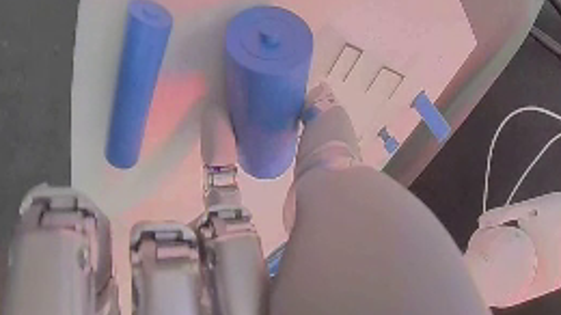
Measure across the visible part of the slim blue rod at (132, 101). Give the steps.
Actual span ~ 5.0 cm
Edges: (119, 168), (152, 3)
Span in pixels = sqrt((152 - 119)**2 + (168 - 3)**2) = 168 px
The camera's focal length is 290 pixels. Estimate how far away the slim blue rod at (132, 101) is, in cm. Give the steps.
Depth = focal length * actual span / span in pixels = 290 * 5.0 / 168 = 8.6 cm
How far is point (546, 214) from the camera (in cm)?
29.6
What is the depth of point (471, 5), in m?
0.224
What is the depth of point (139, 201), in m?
0.143
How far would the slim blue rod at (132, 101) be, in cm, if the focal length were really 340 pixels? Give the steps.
Depth = focal length * actual span / span in pixels = 340 * 5.0 / 168 = 10.1 cm
